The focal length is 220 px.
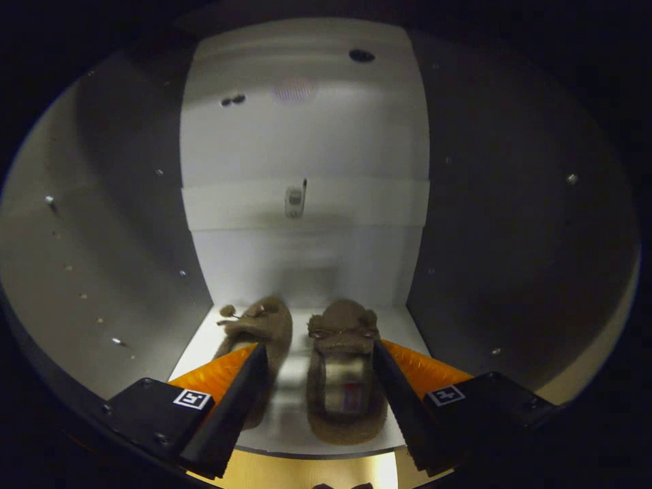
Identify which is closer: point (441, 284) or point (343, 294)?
point (441, 284)

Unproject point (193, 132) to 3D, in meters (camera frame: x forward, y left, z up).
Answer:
(0.227, 0.179, 0.178)

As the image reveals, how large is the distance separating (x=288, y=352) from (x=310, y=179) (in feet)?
0.845

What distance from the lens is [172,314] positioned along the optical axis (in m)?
0.227

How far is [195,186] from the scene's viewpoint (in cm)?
26.1

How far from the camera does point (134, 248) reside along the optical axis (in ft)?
0.559

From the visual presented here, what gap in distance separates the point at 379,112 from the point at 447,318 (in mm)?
301

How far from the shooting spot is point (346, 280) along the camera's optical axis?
1.096 feet

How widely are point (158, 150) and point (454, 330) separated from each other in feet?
1.399

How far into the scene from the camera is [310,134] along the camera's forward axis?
0.243m

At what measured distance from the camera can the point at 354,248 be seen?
0.310m

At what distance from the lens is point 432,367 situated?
0.092 m

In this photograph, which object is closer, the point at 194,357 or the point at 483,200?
the point at 483,200

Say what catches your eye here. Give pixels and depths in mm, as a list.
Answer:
- small metal fitting (294, 202): 279 mm
- shoe cabinet (302, 258): 315 mm

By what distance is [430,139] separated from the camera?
23.7 cm

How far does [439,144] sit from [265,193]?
231 mm

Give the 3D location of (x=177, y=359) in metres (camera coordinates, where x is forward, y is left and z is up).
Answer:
(0.211, 0.200, -0.176)

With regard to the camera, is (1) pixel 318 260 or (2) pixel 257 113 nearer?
(2) pixel 257 113
